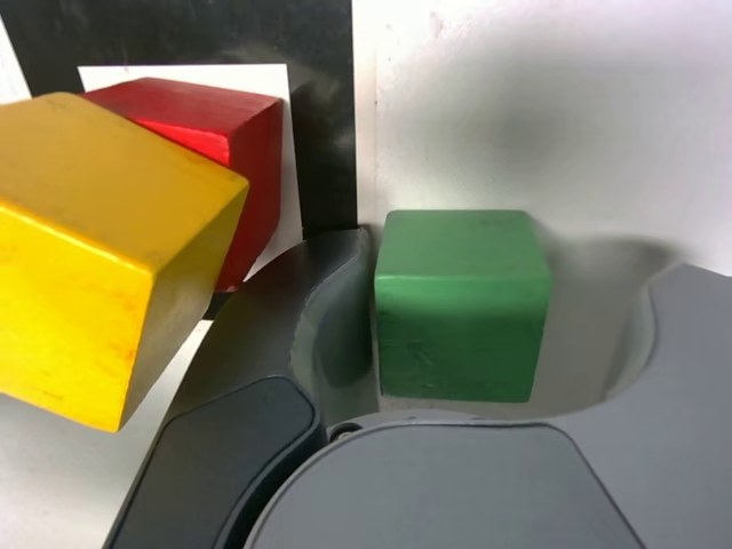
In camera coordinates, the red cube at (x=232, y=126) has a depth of 96 millimeters.
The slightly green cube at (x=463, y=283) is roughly 39 millimeters across.
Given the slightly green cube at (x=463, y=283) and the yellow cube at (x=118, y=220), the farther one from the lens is the slightly green cube.
